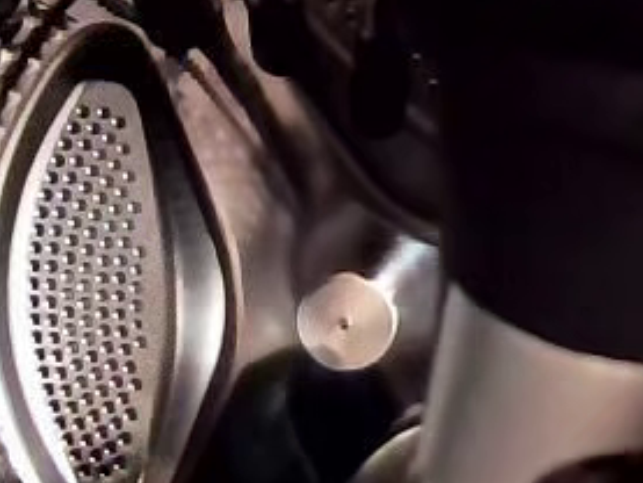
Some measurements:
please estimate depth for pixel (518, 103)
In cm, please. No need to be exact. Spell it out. six centimetres
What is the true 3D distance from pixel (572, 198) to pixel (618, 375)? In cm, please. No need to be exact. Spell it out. two centimetres
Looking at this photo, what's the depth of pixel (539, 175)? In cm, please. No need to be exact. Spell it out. six centimetres
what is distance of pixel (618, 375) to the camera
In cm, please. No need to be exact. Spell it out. seven centimetres
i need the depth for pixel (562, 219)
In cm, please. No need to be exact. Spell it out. six centimetres
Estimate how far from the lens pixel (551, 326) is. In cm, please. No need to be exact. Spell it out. seven centimetres
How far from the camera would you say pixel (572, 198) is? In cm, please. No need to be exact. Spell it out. six centimetres
